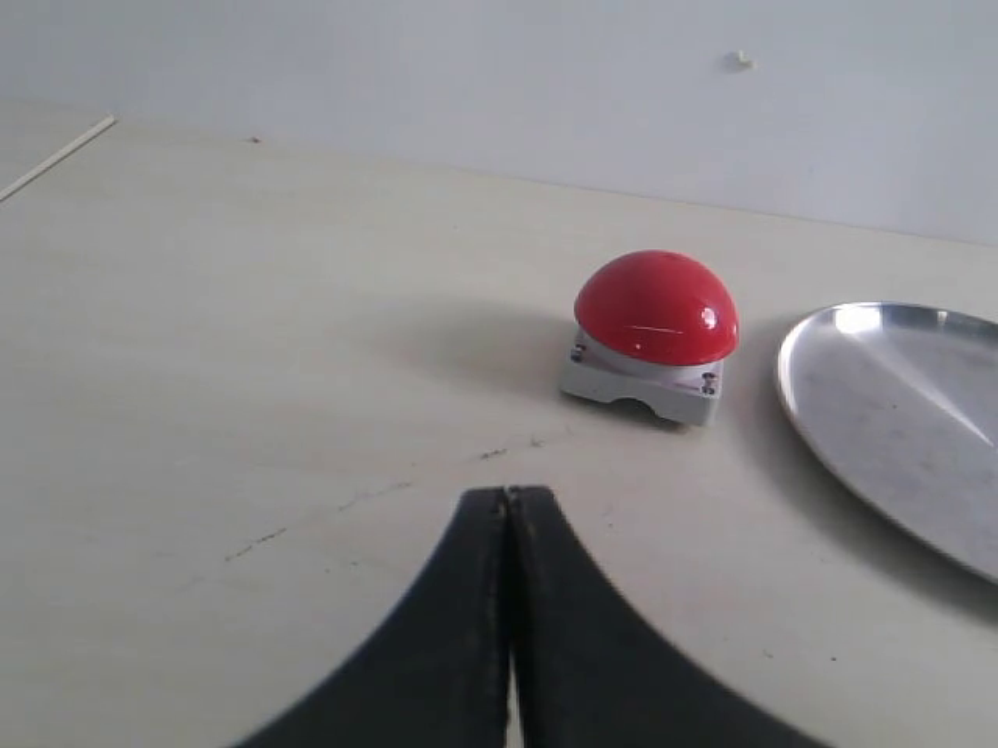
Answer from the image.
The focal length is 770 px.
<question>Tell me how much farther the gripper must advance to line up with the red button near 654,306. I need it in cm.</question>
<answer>roughly 29.0 centimeters</answer>
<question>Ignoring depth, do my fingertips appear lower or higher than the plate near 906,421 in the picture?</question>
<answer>lower</answer>
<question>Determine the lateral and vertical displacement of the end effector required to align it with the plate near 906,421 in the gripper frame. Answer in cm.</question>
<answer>right: 24.0 centimeters, down: 13.3 centimeters</answer>
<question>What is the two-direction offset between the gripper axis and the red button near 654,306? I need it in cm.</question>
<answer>right: 8.3 centimeters, down: 5.5 centimeters</answer>
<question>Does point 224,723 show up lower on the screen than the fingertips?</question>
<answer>yes</answer>
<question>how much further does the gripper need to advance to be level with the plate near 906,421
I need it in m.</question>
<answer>roughly 0.309 meters</answer>
